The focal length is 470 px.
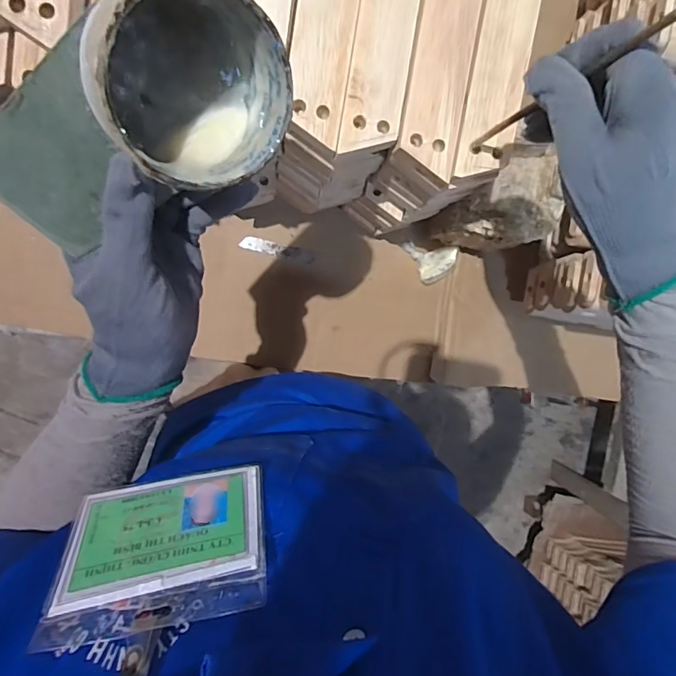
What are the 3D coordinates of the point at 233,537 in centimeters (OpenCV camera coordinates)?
(-5.3, 10.1, 23.7)

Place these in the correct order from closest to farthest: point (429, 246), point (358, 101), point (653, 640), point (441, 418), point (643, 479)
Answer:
point (653, 640) → point (643, 479) → point (358, 101) → point (429, 246) → point (441, 418)

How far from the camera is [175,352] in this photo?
11.15 inches

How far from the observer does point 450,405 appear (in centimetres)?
143.1

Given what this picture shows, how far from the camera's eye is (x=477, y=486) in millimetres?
1468

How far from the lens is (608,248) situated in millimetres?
247

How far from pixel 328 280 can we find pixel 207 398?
231mm

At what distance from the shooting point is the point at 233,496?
25.8 centimetres

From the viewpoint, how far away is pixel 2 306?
599mm

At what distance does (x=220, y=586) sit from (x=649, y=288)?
259mm

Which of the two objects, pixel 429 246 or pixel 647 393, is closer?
pixel 647 393

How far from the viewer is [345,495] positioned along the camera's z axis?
282mm

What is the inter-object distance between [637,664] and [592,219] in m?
0.231

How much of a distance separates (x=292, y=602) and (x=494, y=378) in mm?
508

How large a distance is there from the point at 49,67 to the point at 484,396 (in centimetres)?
139.4

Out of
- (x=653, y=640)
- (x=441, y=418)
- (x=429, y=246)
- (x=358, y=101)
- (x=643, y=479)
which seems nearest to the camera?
(x=653, y=640)

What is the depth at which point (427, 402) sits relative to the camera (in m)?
1.416

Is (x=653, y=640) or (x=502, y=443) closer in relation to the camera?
(x=653, y=640)

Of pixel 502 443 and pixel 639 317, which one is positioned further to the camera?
pixel 502 443

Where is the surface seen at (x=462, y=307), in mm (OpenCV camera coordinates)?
(174, -42, 653)

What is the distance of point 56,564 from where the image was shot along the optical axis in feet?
0.766

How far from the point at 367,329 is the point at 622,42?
44.7 cm

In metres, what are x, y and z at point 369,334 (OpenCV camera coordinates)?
(0.043, -0.004, 0.639)
